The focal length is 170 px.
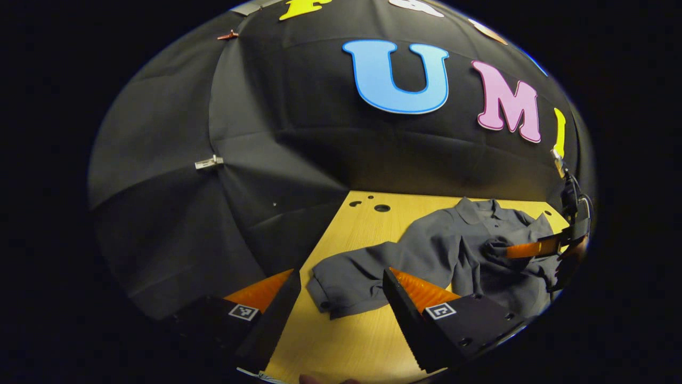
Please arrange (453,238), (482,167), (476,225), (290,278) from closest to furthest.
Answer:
(290,278), (453,238), (476,225), (482,167)

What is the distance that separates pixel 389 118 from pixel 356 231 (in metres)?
0.393

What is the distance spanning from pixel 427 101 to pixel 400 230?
0.437 metres

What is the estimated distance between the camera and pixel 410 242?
1.209 feet

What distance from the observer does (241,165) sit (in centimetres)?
51.7

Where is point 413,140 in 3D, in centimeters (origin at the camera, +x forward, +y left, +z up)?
(48.4, -23.4, 20.0)

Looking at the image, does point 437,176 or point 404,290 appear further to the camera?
point 437,176

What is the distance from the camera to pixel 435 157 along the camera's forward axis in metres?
0.499

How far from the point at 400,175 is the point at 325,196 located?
309 millimetres

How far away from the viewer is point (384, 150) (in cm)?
53.7

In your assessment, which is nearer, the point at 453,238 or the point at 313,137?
the point at 453,238

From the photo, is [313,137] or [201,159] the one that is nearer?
[201,159]

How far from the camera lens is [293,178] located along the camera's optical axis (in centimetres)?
61.8

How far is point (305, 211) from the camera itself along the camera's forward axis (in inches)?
26.63

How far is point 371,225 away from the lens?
1.535 feet

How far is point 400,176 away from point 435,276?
0.423m

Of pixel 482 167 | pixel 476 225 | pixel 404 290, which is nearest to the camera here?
pixel 404 290

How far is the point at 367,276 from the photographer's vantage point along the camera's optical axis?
11.17 inches

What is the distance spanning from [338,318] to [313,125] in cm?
59.1

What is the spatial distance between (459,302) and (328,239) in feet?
1.245

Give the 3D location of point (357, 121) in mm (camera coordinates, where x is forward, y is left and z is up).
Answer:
(489, -54, 263)

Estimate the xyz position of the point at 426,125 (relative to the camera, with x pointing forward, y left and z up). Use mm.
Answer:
(437, -265, 248)

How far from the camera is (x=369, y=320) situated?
0.191m
